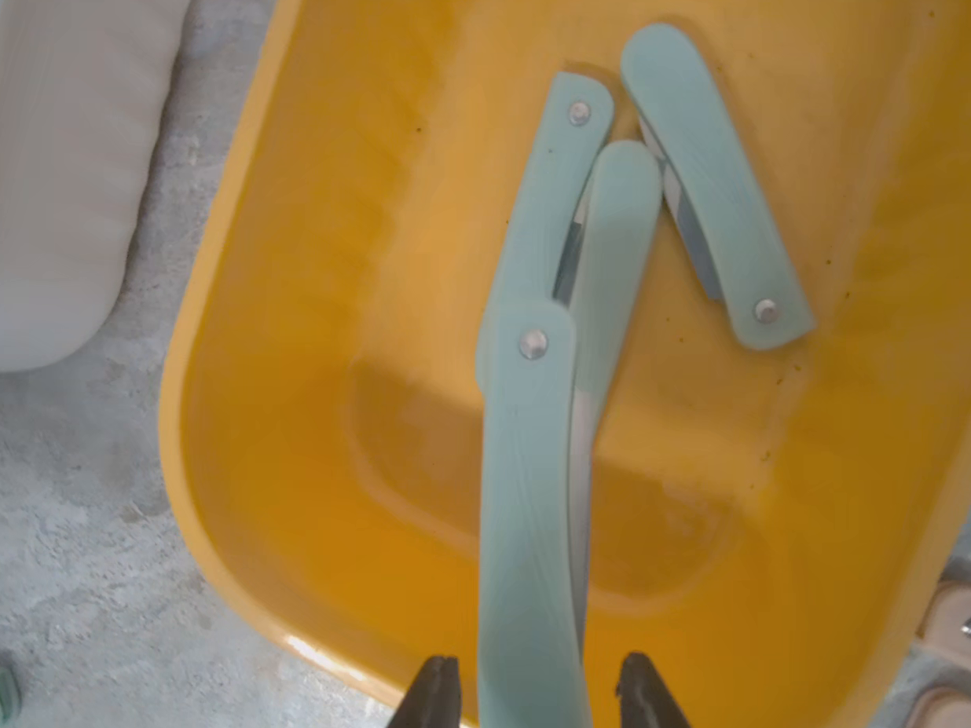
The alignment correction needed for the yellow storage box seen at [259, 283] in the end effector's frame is 3 inches left and 2 inches up.
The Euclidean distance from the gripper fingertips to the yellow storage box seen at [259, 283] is 4 inches.
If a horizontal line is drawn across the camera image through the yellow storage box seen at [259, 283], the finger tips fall below it.
